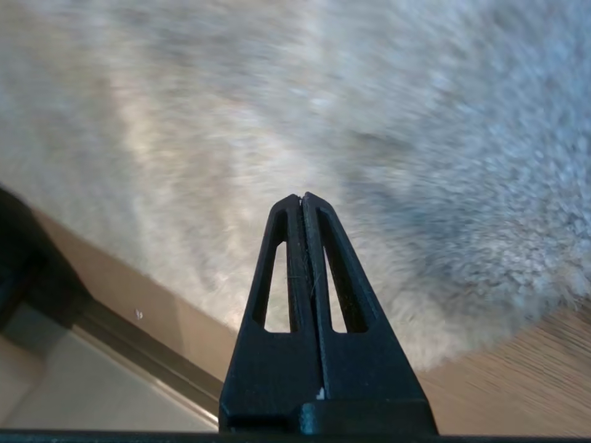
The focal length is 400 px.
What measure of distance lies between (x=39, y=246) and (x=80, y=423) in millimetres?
306

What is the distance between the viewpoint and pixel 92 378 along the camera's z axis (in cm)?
67.5

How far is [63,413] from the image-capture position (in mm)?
640

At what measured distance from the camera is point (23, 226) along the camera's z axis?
0.59m

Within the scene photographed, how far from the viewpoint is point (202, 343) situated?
56.6cm

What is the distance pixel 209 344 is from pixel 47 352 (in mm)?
357

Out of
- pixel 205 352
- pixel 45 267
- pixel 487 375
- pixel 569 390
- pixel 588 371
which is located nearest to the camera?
pixel 588 371

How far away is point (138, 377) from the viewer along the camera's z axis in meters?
0.69

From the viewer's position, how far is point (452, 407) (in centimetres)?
28.4

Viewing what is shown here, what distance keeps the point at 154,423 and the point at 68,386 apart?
0.533ft

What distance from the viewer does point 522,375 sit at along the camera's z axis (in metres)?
0.21

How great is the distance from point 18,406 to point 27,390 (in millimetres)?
30

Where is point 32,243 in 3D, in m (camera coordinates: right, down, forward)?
(-0.452, 0.038, 0.651)

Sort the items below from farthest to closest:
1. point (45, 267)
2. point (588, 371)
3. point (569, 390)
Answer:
point (45, 267) → point (569, 390) → point (588, 371)

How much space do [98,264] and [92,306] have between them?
250 mm

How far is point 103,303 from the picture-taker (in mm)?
718

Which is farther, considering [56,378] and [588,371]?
[56,378]

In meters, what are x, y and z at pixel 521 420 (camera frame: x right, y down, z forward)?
(0.139, 0.123, 0.252)

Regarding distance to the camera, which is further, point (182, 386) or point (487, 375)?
point (182, 386)

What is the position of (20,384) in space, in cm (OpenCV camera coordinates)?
(-43.8, 26.0, 59.9)

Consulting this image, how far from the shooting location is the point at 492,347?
20.0cm

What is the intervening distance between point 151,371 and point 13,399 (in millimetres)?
212
